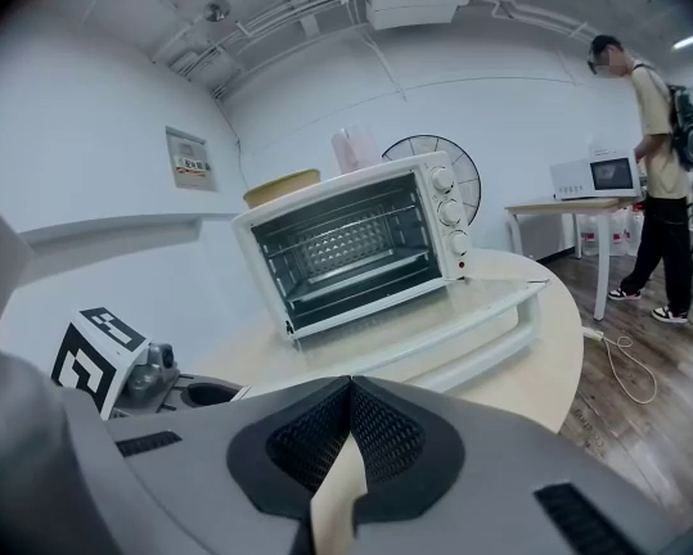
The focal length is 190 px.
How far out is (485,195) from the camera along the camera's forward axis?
151.0cm

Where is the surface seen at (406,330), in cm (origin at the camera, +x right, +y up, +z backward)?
(9.5, -8.5, -29.2)

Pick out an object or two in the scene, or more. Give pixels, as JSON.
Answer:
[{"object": "person", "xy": [661, 192]}, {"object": "white microwave", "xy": [602, 176]}]

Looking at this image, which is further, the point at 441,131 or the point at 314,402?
the point at 441,131

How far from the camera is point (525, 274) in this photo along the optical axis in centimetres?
29.4

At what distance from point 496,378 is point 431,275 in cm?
25.8

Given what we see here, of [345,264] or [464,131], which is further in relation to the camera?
[464,131]

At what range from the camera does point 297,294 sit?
391 millimetres

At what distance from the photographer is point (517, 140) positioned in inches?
51.22

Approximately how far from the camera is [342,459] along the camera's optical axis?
0.433 feet

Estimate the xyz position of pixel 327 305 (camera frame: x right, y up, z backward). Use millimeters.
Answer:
(-42, -60, -414)

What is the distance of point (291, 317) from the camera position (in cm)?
36.5

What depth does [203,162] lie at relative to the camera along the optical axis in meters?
1.26

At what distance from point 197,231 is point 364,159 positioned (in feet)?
4.57

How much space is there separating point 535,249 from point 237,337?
2.56 m

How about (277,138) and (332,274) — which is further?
(277,138)

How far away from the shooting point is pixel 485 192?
1501 millimetres

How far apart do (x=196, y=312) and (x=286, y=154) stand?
5.215 feet
